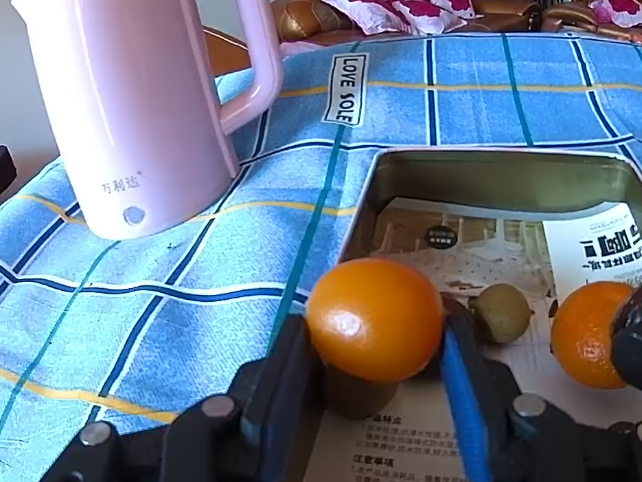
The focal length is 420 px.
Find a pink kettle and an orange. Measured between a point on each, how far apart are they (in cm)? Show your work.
Pink kettle: pixel (108, 8), depth ~ 20.0 cm
Orange: pixel (375, 315), depth ~ 10.4 cm
Gap across the image ~ 22.8 cm
Depth gap = 20.0 - 10.4 = 9.6 cm
Total distance = sqrt(gap across the image**2 + depth gap**2) = sqrt(22.8**2 + 9.6**2) = 24.7 cm
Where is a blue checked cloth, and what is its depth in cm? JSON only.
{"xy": [47, 328], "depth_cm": 19.7}
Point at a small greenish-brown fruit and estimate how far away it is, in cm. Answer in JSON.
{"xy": [501, 309], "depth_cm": 16.5}
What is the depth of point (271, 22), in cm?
27.2
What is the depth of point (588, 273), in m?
0.200
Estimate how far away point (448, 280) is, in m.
0.210
